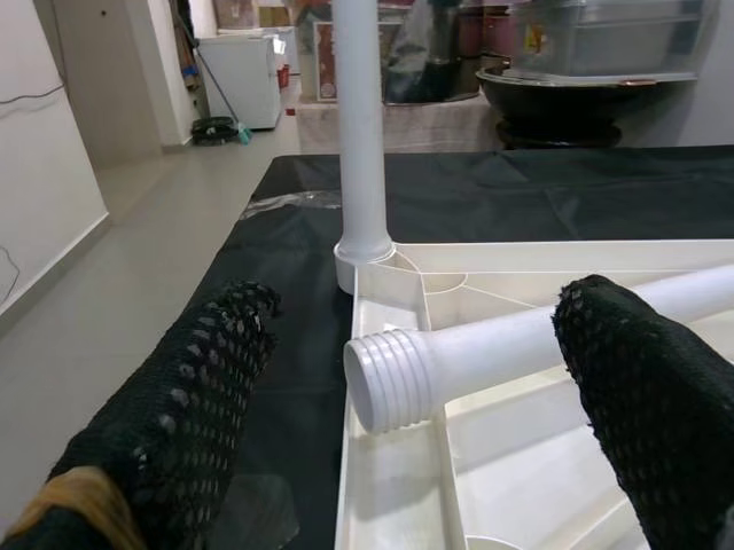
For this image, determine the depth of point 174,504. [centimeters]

The camera is 6.2 cm from point 174,504.

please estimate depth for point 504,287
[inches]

Approximately 14.5 in.

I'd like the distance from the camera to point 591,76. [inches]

Approximately 35.6 in.

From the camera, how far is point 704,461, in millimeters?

Around 61 mm.

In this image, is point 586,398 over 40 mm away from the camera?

Yes.

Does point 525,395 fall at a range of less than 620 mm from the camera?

Yes.

